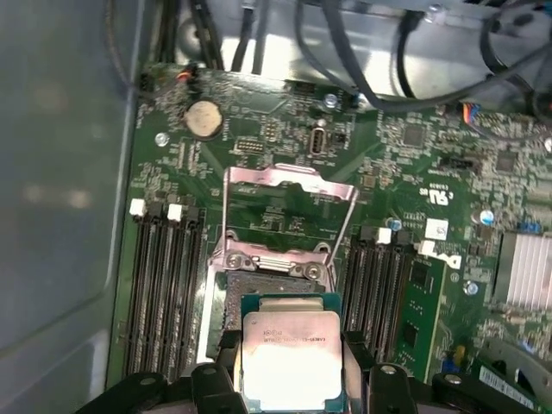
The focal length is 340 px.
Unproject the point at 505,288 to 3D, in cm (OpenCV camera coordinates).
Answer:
(13.5, 4.5, 19.7)

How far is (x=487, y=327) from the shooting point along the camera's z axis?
20.7cm

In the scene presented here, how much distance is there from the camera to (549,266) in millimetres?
199

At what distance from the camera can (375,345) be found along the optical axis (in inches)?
7.98

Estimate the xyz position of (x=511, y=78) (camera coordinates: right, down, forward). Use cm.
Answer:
(13.8, -7.7, 19.7)

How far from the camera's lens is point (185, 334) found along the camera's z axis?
0.666 feet

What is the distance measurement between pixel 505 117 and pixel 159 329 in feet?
0.797

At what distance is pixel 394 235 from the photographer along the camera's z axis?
0.189 meters

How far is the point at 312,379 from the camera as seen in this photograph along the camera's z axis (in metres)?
0.150

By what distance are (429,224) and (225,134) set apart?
0.132 meters

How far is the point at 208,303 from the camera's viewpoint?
20.2cm

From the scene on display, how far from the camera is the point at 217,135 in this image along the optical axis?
0.200 meters

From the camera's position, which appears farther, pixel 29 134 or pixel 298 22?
pixel 298 22

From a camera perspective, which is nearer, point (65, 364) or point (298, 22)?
point (65, 364)

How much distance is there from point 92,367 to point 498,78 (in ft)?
0.923

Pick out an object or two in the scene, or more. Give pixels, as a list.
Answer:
- square window [285, 178]

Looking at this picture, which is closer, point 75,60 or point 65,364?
point 75,60

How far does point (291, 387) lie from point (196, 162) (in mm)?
129
